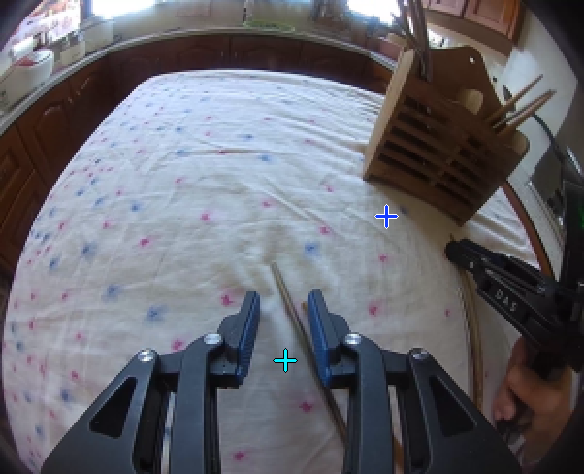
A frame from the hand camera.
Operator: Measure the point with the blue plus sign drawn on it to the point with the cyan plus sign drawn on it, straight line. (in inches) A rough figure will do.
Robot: 6 inches
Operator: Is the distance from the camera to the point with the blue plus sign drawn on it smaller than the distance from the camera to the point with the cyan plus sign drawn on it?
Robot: no
